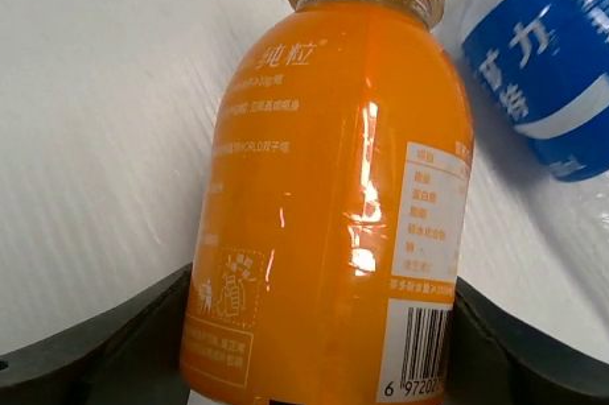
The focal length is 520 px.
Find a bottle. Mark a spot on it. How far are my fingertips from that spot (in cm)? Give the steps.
Where the fingertips would meet: at (316, 277), depth: about 14.9 cm
Bottle: at (332, 227), depth: about 9.7 cm
Ahead = object depth - fingertip depth = 9.7 - 14.9 = -5.2 cm
Right of the fingertips: about 0.5 cm
Down from the fingertips: about -1.5 cm
Straight-line distance = sqrt(ahead^2 + right^2 + down^2) = sqrt((-5.2)^2 + 0.5^2 + (-1.5)^2) = 5.4 cm
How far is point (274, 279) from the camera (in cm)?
9.7
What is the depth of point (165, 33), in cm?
18.9
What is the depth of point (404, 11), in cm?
11.8
